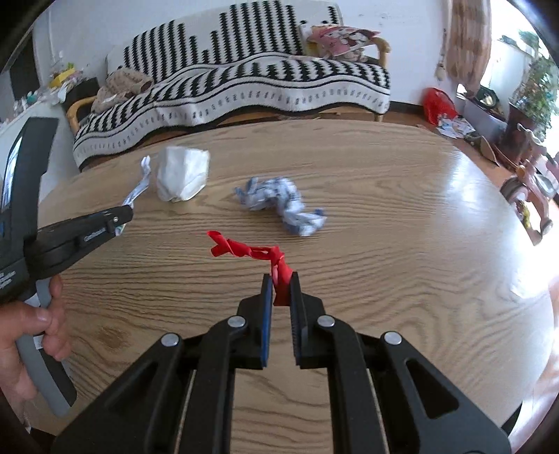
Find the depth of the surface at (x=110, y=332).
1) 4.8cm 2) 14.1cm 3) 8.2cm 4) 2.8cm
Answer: 2) 14.1cm
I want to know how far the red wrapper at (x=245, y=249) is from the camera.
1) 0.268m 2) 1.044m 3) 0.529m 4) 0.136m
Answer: 4) 0.136m
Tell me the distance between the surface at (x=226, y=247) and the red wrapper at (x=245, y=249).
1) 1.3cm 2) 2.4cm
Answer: 1) 1.3cm
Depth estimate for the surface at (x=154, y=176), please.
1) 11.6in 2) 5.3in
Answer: 1) 11.6in
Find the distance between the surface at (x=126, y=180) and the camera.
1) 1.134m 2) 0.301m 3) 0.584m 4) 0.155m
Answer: 2) 0.301m
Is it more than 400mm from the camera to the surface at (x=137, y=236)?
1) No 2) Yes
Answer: 1) No
